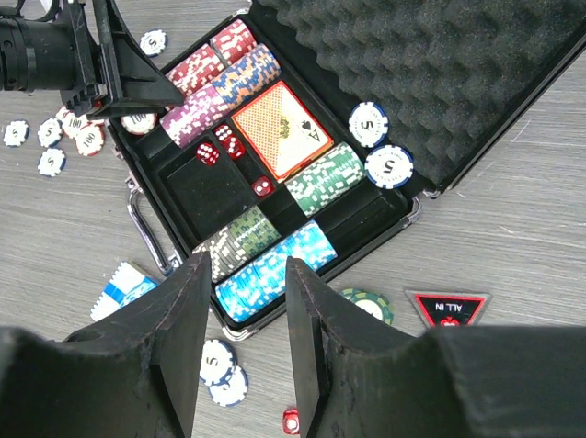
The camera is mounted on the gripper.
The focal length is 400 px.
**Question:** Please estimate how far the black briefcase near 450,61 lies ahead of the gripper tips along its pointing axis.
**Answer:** 15.8 cm

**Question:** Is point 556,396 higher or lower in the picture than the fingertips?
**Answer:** lower

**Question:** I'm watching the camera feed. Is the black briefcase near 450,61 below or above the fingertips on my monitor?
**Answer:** above

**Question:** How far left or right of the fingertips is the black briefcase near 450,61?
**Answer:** 12.9 cm to the right

